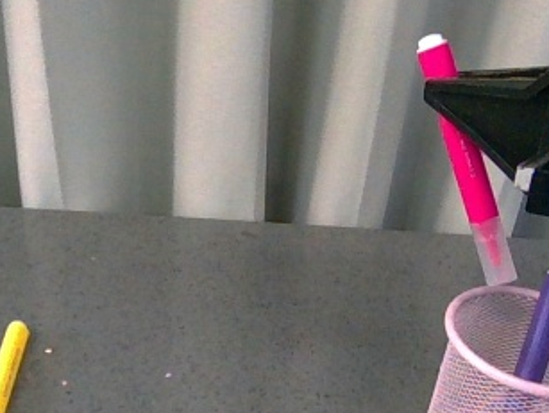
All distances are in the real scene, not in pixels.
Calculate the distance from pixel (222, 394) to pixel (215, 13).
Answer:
30.4 centimeters
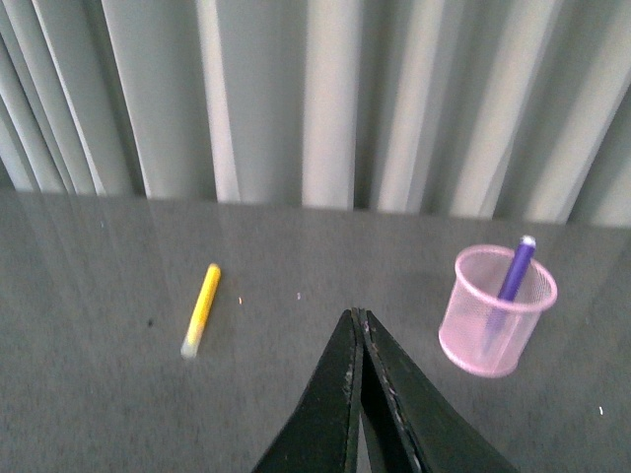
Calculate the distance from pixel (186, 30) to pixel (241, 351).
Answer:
45.1 centimeters
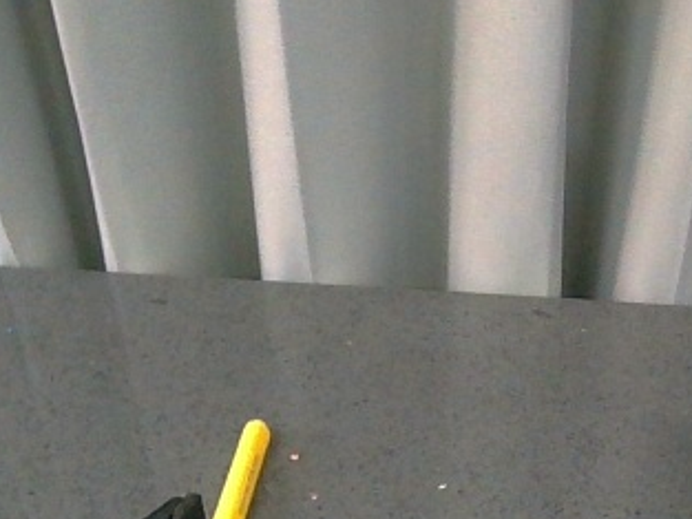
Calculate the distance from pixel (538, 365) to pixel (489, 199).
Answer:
12.9 centimeters
